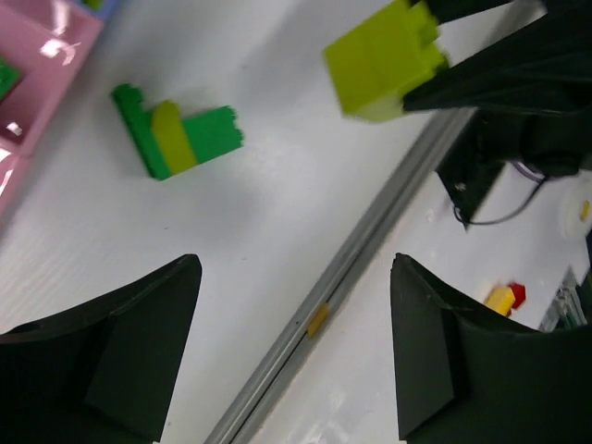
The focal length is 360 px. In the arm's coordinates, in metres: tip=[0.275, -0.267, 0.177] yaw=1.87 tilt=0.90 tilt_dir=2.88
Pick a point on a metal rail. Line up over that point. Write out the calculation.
Metal rail: at (370, 245)
Going straight down, the gripper lands at: (173, 219)
Gap right in the picture ~ 0.217 m
Gap up in the picture ~ -0.047 m
Picture right, in the arm's axes = (cos(yaw), sin(yaw)) = (cos(1.87), sin(1.87)) = (-0.295, 0.956)
Picture up, in the arm's axes = (-sin(yaw), cos(yaw)) = (-0.956, -0.295)
Move = gap right * picture right + gap up * picture up = 0.217 * (-0.295, 0.956) + (-0.047) * (-0.956, -0.295) = (-0.019, 0.221) m
New position = tip + move = (0.275, -0.267) + (-0.019, 0.221) = (0.256, -0.046) m
Distance to move = sqrt((-0.019)**2 + 0.221**2) = 0.222 m
Lined up before moving (within 0.02 m)? 0.222 >= 0.02, so no
